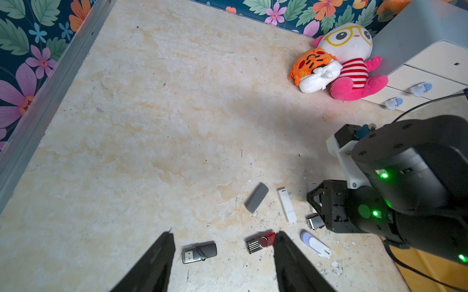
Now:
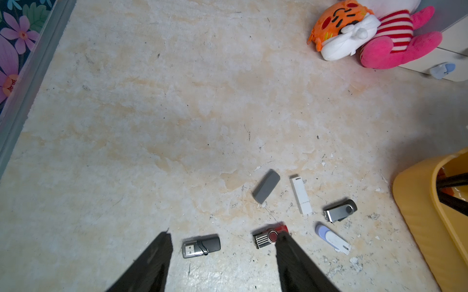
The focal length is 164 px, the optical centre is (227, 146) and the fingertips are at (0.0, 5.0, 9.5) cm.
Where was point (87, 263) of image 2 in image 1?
[91, 270]
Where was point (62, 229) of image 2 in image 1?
[69, 237]
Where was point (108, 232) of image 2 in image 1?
[112, 240]
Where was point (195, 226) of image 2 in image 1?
[194, 234]
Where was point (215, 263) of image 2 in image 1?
[212, 269]
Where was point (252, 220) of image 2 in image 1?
[245, 228]
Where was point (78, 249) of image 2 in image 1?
[84, 256]
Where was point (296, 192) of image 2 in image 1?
[282, 203]
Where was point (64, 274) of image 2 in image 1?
[68, 282]
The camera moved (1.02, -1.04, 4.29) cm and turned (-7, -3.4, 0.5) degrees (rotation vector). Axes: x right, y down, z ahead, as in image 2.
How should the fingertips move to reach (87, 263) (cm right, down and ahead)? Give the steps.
Match in image 1: (91, 270)
Lens distortion: small
Without the rotation = (91, 270) rotated by (7, 3.4, -0.5) degrees = (117, 238)
Parallax in x = 117 - 87 = 30 px
Pixels from centre = 117 - 227 = -110 px
Depth = (focal length * move right - pixels from centre * move ahead) / parallax = (164 * 1.02 - (-110) * 4.29) / 30 = (167.28 - (-471.9)) / 30 = 639.18 / 30 = 21.3 cm
Right of the camera ≈ -18.3 cm
Down from the camera ≈ 14.3 cm
From the fingertips = (right, down, depth) - fingertips = (-18.3, 14.3, 21.3) - (0.0, 5.0, 9.5) = (-18.3, 9.3, 11.8) cm
If I closed now, would that point be between the fingertips? no
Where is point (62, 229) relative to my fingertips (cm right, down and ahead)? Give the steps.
Match in image 1: (69, 237)
Lens distortion: small
Without the rotation = (69, 237) rotated by (7, 3.4, -0.5) degrees = (95, 210)
Parallax in x = 95 - 62 = 33 px
Pixels from centre = 95 - 227 = -132 px
Depth = (focal length * move right - pixels from centre * move ahead) / parallax = (164 * 1.02 - (-132) * 4.29) / 33 = (167.28 - (-566.28)) / 33 = 733.56 / 33 = 22.2 cm
Right of the camera ≈ -22.5 cm
Down from the camera ≈ 10.6 cm
From the fingertips = (right, down, depth) - fingertips = (-22.5, 10.6, 22.2) - (0.0, 5.0, 9.5) = (-22.5, 5.6, 12.7) cm
If I closed now, would that point be between the fingertips? no
